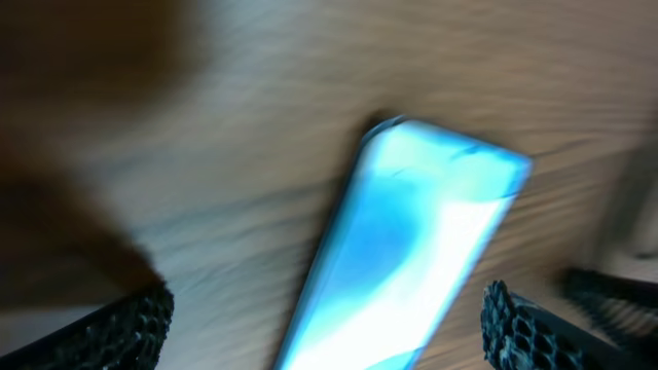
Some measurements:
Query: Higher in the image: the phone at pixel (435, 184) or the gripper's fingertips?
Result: the phone at pixel (435, 184)
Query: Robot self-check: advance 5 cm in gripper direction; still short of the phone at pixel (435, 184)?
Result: nope
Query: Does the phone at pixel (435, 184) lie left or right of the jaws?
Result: right
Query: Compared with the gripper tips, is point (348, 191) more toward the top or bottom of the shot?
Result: top
